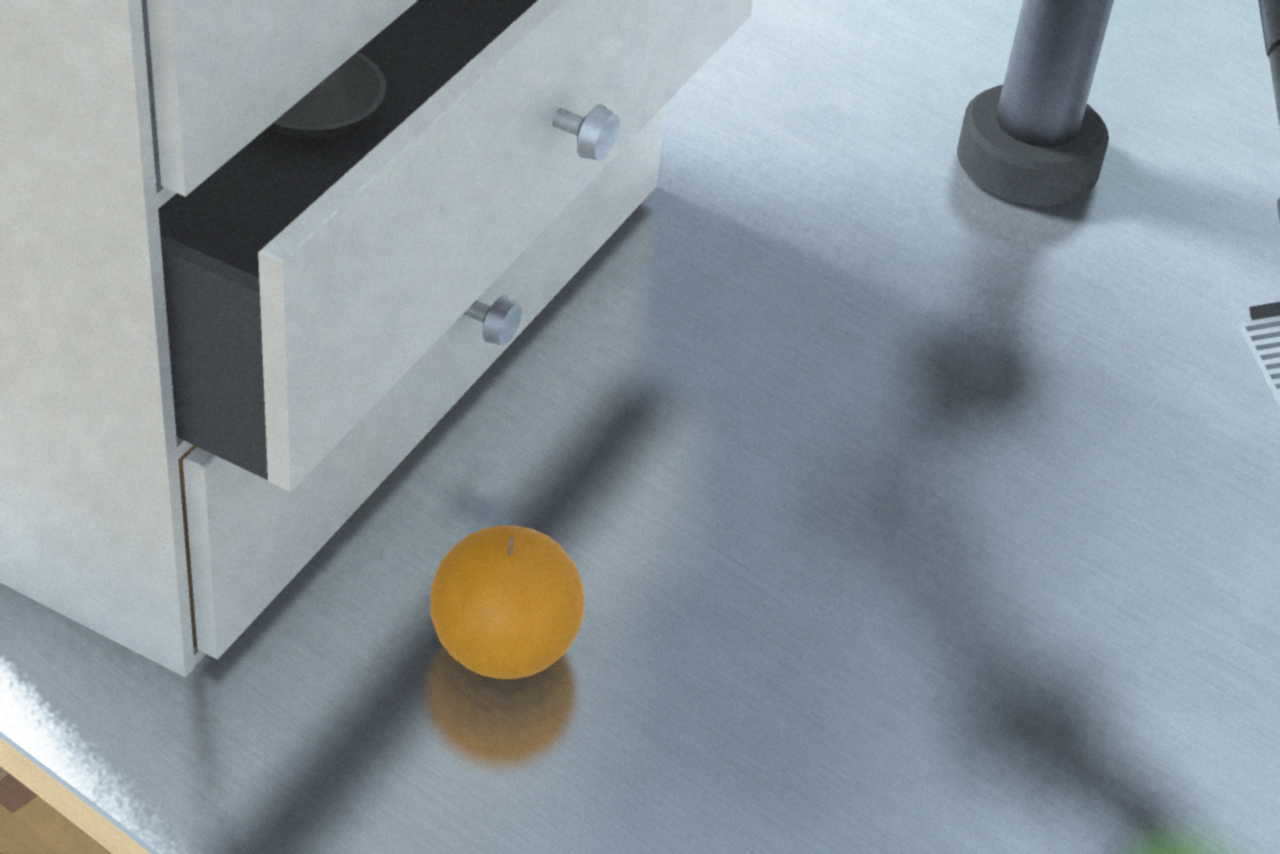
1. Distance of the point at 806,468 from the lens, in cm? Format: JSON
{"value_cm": 128}
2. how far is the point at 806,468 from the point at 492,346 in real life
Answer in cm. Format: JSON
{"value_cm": 19}
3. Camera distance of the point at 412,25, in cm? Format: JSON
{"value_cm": 129}
